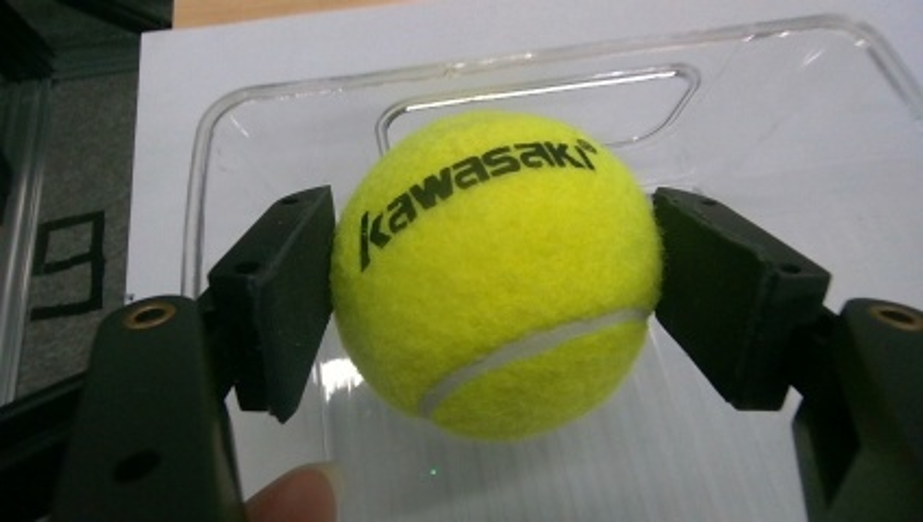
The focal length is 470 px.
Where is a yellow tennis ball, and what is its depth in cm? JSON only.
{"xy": [495, 270], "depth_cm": 6.4}
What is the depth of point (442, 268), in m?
0.066
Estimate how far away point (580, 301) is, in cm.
6.6
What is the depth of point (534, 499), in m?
0.135
